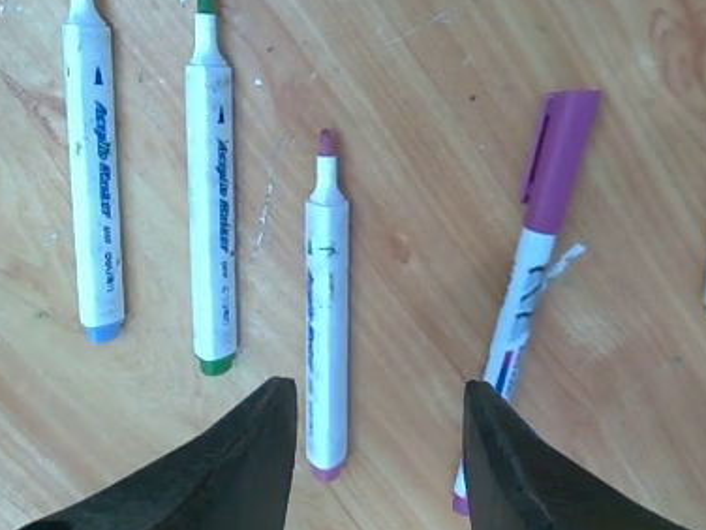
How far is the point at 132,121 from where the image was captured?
0.220 metres

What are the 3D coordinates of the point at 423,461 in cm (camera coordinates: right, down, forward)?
(2.4, 6.7, 24.5)

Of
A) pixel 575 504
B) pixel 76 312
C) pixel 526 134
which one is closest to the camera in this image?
pixel 575 504

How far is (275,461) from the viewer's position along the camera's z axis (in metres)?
0.126

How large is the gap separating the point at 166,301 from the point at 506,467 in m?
0.161

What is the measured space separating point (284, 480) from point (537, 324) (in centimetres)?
11.8

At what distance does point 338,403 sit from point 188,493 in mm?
146

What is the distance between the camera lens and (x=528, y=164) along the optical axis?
0.210 meters

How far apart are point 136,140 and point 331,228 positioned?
63 mm

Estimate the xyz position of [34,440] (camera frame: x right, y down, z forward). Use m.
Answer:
(-0.108, 0.060, 0.254)

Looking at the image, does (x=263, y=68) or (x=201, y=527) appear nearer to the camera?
(x=201, y=527)

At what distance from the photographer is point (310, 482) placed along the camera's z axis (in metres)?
0.251

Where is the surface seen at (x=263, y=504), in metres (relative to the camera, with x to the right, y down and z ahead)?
(-0.014, 0.039, 0.117)

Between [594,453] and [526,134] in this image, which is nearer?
[526,134]

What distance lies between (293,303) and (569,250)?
0.087 metres

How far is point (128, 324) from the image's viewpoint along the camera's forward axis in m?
0.238

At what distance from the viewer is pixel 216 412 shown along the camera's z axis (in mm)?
245

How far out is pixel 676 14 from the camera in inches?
7.84

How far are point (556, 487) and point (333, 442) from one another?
15.3 cm

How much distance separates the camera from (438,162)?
0.709 feet

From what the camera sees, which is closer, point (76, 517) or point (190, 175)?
point (76, 517)

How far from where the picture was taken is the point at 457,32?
20.5 cm

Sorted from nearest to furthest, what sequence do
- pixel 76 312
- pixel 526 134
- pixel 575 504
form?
pixel 575 504, pixel 526 134, pixel 76 312
